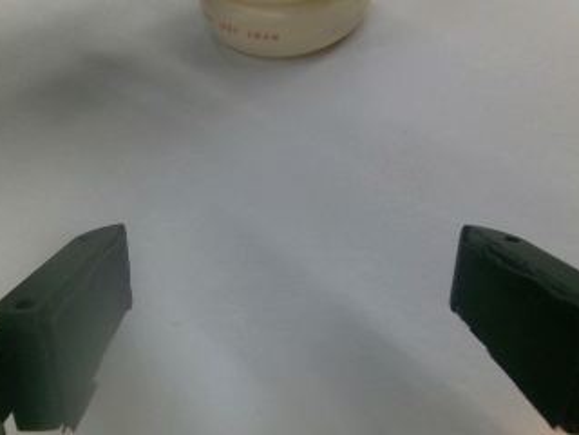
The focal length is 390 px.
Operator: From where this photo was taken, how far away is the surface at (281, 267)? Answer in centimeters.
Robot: 16.1 centimeters.
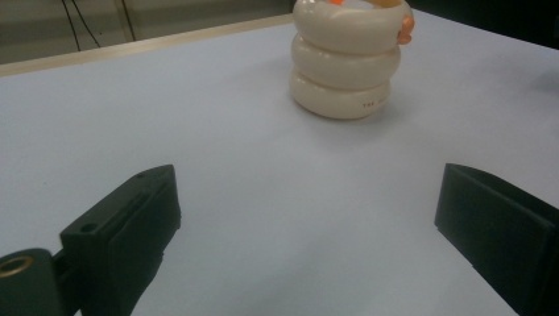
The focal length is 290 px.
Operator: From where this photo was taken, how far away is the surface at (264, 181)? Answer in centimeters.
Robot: 21.5 centimeters.
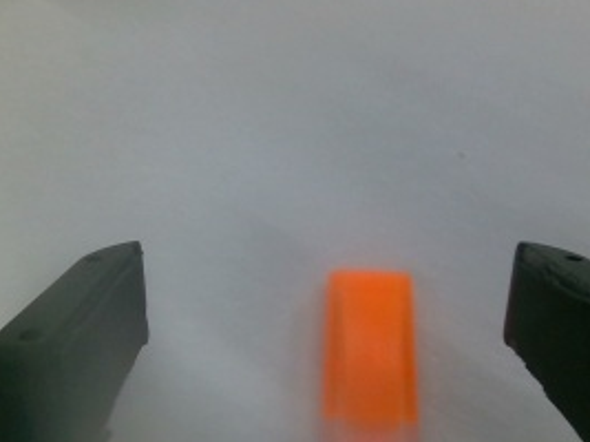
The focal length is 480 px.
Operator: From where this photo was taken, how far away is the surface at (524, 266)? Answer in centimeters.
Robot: 9.0 centimeters.
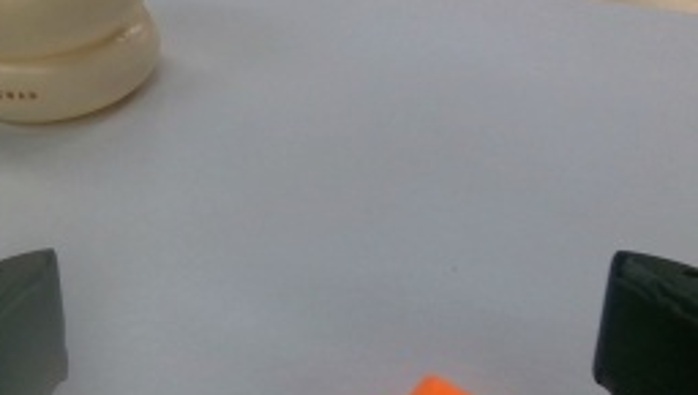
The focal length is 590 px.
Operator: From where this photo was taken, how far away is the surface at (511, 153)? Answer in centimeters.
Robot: 25.2 centimeters.
